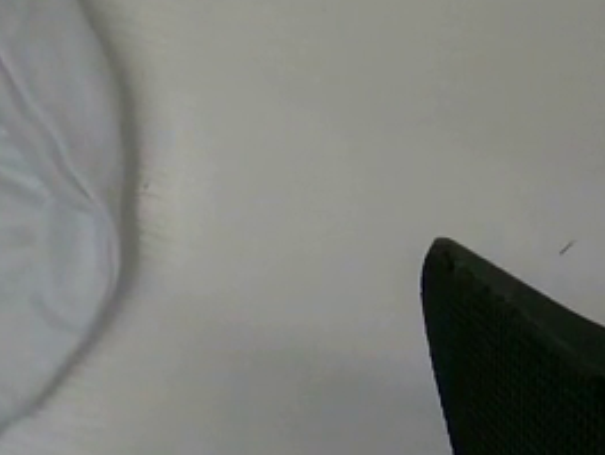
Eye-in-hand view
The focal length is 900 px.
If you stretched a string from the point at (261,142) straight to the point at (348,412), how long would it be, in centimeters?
11.8

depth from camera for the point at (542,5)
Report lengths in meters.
0.399

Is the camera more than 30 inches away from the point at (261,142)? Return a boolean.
False

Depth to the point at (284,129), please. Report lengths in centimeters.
38.7

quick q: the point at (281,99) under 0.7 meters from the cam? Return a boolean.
True

